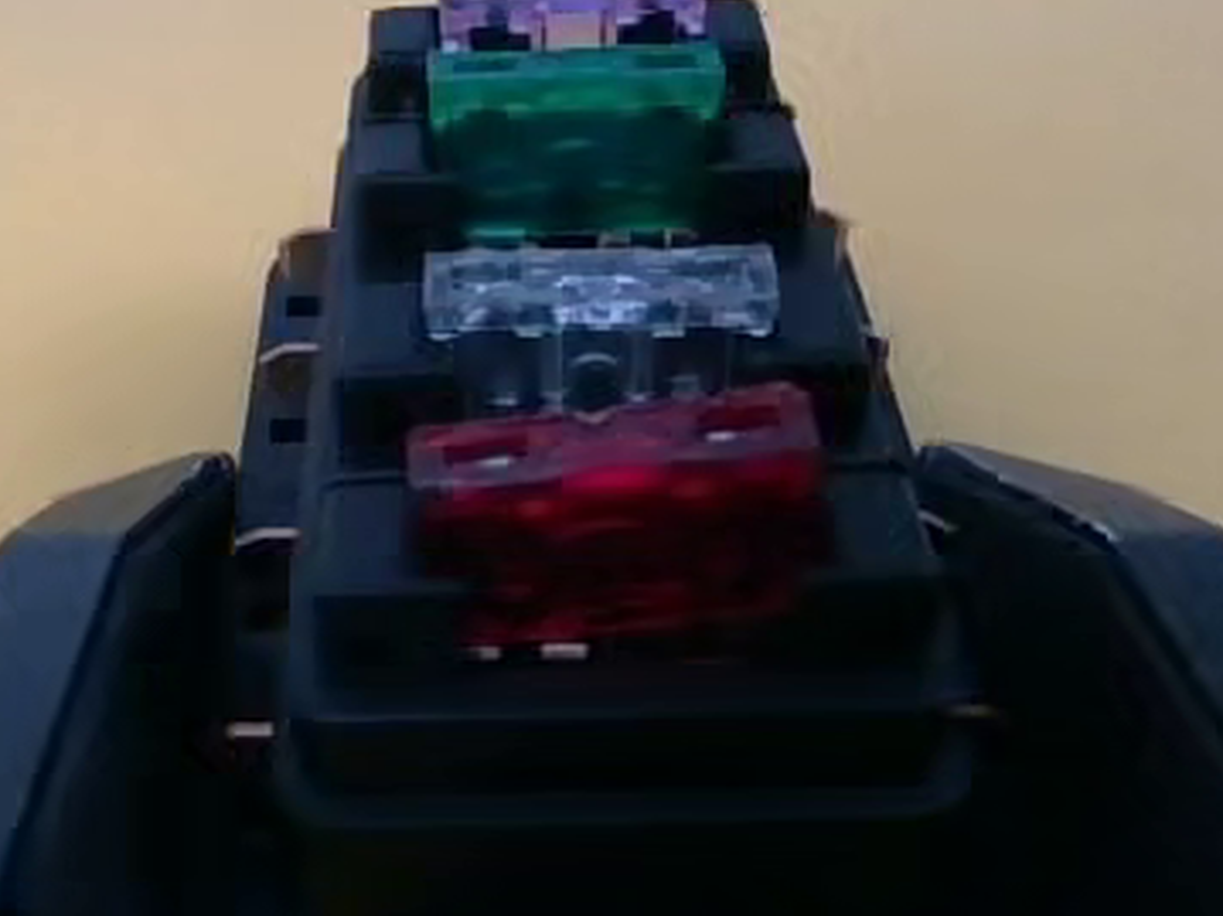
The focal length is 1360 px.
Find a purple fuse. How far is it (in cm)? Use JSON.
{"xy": [577, 1], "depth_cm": 11.3}
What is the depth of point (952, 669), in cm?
7.4
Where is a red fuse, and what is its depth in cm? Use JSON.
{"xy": [645, 519], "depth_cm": 7.4}
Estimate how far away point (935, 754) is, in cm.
7.2
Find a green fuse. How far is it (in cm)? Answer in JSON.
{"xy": [584, 137], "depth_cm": 10.2}
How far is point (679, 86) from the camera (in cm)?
10.2
